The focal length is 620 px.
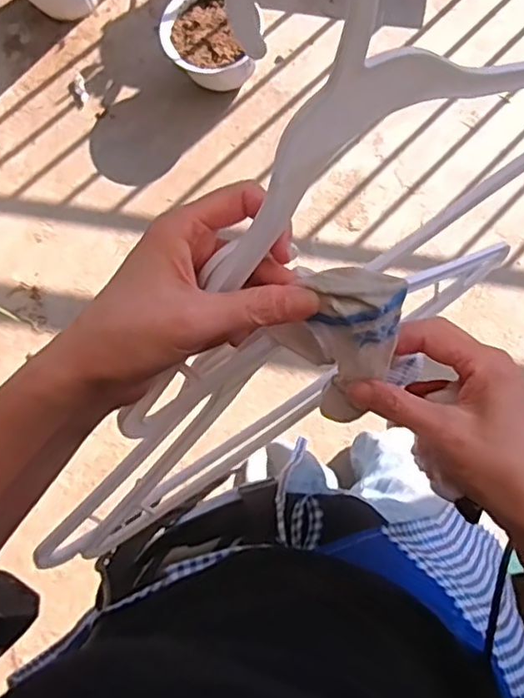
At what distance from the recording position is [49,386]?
313 mm

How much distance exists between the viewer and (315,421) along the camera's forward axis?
1.436m

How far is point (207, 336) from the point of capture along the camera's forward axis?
308 mm

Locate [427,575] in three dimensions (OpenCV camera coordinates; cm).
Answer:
(11.6, 15.0, 44.6)

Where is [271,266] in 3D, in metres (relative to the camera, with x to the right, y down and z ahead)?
(0.005, -0.044, 0.322)

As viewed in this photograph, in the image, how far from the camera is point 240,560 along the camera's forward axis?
1.324 feet

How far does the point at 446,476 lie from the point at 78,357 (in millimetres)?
207

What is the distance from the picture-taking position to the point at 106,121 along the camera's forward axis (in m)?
1.595

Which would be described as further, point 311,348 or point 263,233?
point 311,348

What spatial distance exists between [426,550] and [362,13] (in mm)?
380

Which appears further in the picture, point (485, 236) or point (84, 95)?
point (84, 95)

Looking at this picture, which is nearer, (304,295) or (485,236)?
(304,295)

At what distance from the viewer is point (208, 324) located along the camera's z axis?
0.303 meters

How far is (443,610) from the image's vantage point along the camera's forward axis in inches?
16.76

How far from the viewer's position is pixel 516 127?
55.32 inches

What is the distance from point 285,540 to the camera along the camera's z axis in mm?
425

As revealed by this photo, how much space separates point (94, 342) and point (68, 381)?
0.022m

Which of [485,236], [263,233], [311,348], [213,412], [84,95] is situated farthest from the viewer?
[84,95]

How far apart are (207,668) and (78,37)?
5.682 ft

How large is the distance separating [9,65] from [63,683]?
177.2 cm

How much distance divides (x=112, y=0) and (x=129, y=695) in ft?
5.784

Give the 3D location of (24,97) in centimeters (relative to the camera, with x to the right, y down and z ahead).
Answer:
(-62.5, -67.1, 162.3)

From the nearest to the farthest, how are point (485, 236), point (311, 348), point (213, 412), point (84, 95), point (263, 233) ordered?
point (263, 233), point (311, 348), point (213, 412), point (485, 236), point (84, 95)
